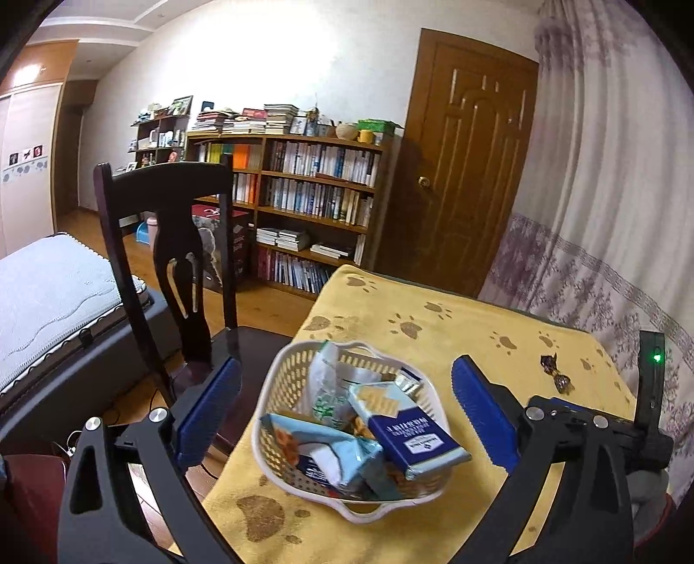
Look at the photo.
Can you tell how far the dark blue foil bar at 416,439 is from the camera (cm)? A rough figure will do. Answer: 17
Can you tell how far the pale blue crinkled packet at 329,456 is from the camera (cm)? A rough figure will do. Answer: 16
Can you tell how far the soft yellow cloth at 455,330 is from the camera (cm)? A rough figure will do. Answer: 47
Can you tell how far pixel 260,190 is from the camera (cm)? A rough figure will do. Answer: 173
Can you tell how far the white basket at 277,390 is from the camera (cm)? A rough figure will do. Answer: 21
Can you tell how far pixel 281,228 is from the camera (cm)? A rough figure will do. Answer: 190
